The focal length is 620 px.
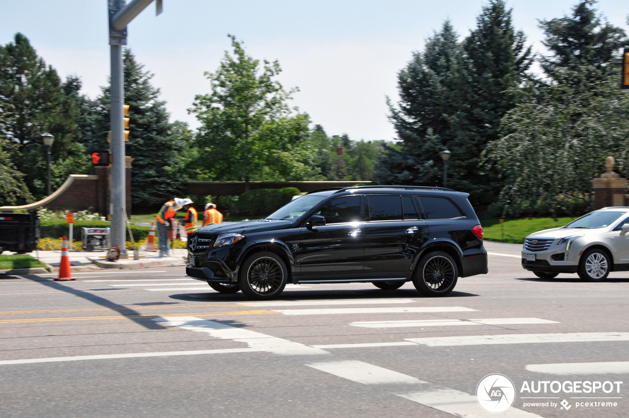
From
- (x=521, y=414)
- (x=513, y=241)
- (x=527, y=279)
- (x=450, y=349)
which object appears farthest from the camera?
(x=513, y=241)

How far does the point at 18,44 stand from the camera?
176ft

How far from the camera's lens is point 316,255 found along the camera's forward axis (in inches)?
394

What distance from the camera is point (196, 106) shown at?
43438mm

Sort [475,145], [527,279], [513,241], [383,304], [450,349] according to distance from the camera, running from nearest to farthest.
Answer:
[450,349] → [383,304] → [527,279] → [513,241] → [475,145]

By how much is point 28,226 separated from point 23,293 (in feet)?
15.8

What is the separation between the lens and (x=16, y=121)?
51188 millimetres

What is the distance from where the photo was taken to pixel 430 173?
40125 mm

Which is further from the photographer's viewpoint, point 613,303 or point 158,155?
point 158,155

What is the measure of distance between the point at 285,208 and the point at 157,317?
3.50m

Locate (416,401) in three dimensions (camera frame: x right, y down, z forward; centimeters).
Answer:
(77, 145, 469)

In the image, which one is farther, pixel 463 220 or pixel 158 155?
pixel 158 155

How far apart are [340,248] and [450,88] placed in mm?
34166

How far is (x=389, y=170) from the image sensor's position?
140 ft

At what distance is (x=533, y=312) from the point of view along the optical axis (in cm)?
919

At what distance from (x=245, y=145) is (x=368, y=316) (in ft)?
114

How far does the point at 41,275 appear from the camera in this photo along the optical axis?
562 inches

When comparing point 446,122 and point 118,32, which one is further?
point 446,122

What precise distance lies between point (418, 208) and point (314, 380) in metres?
6.22

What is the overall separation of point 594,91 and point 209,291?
2970cm

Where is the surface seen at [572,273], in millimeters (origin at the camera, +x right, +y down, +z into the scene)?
(5951, 1481, 14305)

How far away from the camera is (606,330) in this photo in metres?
7.81

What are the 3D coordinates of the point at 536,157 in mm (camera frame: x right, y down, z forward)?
(11923, -2754, 33219)
